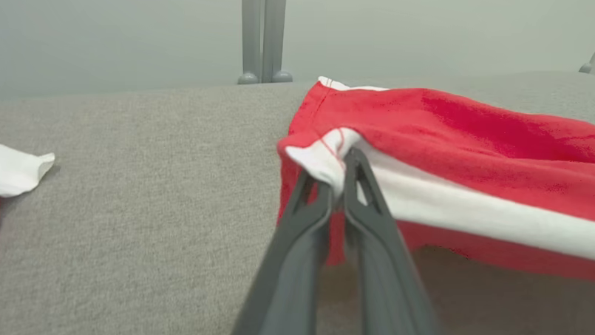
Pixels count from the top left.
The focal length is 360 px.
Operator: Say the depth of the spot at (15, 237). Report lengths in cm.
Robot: 21.5
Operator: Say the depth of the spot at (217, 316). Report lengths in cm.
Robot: 19.0
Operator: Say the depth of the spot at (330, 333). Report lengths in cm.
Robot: 18.6
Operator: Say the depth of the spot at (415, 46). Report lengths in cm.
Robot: 76.8
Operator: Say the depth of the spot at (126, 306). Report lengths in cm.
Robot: 19.0
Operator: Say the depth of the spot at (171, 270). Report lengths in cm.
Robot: 20.7
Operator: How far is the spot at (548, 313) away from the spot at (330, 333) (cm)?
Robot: 13.1
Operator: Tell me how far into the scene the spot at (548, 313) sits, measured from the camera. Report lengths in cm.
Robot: 20.3
